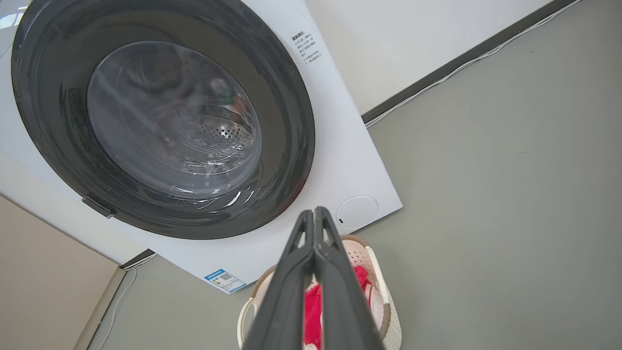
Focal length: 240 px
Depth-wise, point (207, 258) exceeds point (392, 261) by 0.094 meters.
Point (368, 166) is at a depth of 0.588 meters.
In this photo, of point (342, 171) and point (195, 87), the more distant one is point (342, 171).
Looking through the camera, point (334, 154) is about 0.548 meters away.
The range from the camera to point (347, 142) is 0.535 meters.
